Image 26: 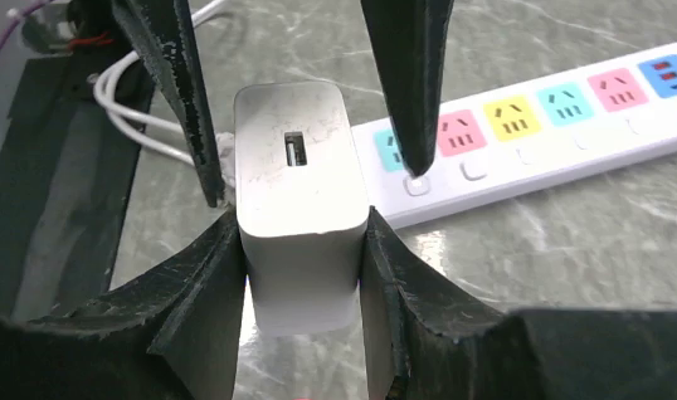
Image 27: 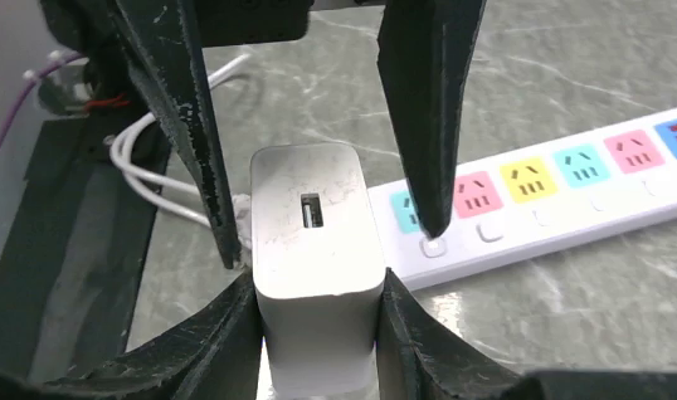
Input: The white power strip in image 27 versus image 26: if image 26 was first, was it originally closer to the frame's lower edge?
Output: no
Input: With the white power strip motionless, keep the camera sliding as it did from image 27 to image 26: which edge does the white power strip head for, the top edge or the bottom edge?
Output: the top edge
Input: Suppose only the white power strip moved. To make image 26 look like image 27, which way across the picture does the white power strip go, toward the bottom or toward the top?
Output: toward the bottom
